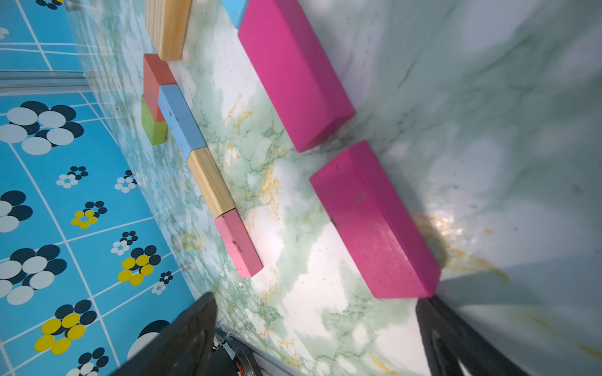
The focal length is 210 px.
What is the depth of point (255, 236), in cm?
18.7
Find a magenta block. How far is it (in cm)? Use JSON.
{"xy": [277, 35], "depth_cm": 8.5}
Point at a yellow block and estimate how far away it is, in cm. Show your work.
Pixel: (208, 176)
Endpoints: (194, 149), (224, 212)
Apparent size = √((224 − 194)² + (212 − 149)²) = 70 px
Actual size ≈ 6.0 cm
Distance = focal length × actual size ÷ apparent size = 210 × 6.0 ÷ 70 = 18.0 cm
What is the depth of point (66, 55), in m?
0.561
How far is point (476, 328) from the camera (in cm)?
8.5
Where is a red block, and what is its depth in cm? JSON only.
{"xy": [157, 73], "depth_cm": 18.9}
